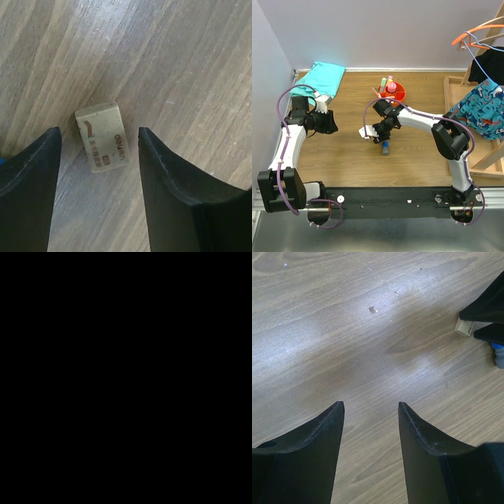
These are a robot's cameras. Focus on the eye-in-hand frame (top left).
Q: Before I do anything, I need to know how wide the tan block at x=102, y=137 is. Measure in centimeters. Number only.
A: 2.1
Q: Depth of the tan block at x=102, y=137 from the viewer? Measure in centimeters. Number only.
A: 14.9
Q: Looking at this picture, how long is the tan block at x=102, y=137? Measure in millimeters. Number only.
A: 34
